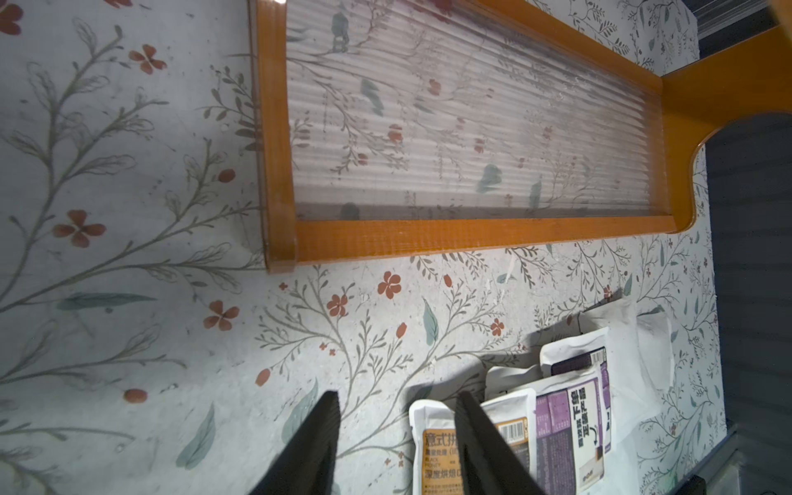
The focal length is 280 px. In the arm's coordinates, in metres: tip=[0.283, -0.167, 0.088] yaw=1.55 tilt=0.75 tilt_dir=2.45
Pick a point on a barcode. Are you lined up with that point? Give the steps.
Barcode: pixel (512, 432)
Spot straight below the gripper: (330, 351)
Error right in the image ≈ 0.118 m
Error up in the image ≈ -0.059 m
Image right, in the arm's axes = (cos(yaw), sin(yaw)) = (cos(1.55), sin(1.55)) = (0.021, 1.000)
Image up, in the arm's axes = (-sin(yaw), cos(yaw)) = (-1.000, 0.021)
Move = error right × image right + error up × image up = 0.118 × (0.021, 1.000) + (-0.059) × (-1.000, 0.021) = (0.061, 0.117) m
Goal = tip + move = (0.283, -0.167) + (0.061, 0.117) = (0.344, -0.050) m
Distance to move = √(0.061² + 0.117²) = 0.132 m
Lined up (within 0.02 m)? 0.132 ≥ 0.02, so no
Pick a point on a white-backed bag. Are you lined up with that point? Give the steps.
White-backed bag: pixel (567, 354)
Spot straight below the gripper: (330, 351)
Error right in the image ≈ 0.210 m
Error up in the image ≈ -0.026 m
Image right, in the arm's axes = (cos(yaw), sin(yaw)) = (cos(1.55), sin(1.55)) = (0.021, 1.000)
Image up, in the arm's axes = (-sin(yaw), cos(yaw)) = (-1.000, 0.021)
Move = error right × image right + error up × image up = 0.210 × (0.021, 1.000) + (-0.026) × (-1.000, 0.021) = (0.030, 0.209) m
Goal = tip + move = (0.283, -0.167) + (0.030, 0.209) = (0.313, 0.042) m
Distance to move = √(0.030² + 0.209²) = 0.211 m
Lined up (within 0.02 m)? 0.211 ≥ 0.02, so no
